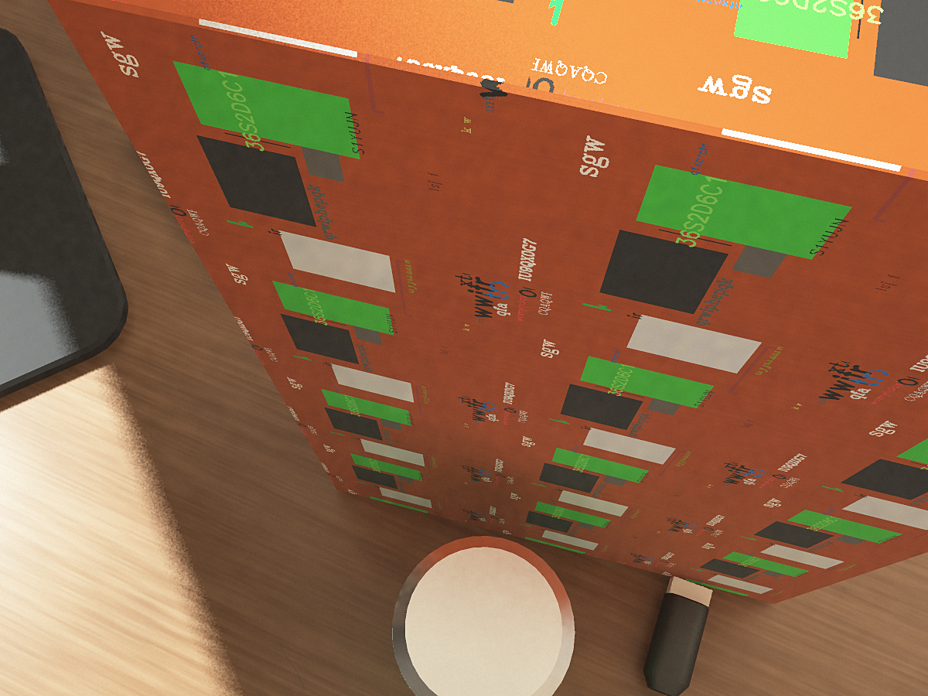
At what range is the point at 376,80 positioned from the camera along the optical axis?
0.121 metres

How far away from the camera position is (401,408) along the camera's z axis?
260 mm

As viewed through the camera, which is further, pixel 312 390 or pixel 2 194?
pixel 2 194

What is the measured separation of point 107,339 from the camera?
42.2cm

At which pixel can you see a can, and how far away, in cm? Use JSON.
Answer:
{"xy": [482, 622], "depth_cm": 25.2}

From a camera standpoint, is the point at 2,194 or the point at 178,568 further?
the point at 2,194

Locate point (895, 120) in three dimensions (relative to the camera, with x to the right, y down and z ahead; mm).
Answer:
(56, -29, 114)

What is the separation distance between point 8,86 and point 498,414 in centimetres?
38.3

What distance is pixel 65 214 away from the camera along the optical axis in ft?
1.463

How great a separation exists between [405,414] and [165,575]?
18.7cm

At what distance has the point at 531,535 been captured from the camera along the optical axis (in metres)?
0.382

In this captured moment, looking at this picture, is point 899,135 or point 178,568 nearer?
point 899,135

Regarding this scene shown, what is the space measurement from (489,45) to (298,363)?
0.472 ft

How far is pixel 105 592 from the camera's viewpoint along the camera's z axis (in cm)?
38.5

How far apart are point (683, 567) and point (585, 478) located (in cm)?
11.0

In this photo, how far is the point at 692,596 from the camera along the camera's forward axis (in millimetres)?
374

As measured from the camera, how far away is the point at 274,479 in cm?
40.4

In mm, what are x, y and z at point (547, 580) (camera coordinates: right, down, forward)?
(24, 68, 256)
